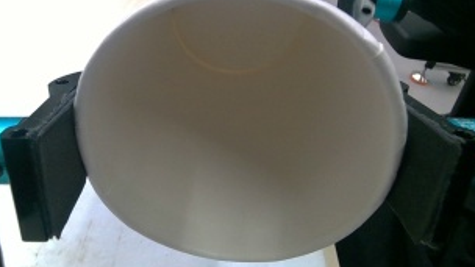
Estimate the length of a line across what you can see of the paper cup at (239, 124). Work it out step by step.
True size ≈ 7.1 cm
Edge pixels: (135, 229), (347, 17)
Apparent size = sqrt((347 - 135)^2 + (229 - 17)^2) = 300 px
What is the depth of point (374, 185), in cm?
7.6
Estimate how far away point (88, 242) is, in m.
0.23
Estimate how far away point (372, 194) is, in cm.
7.5
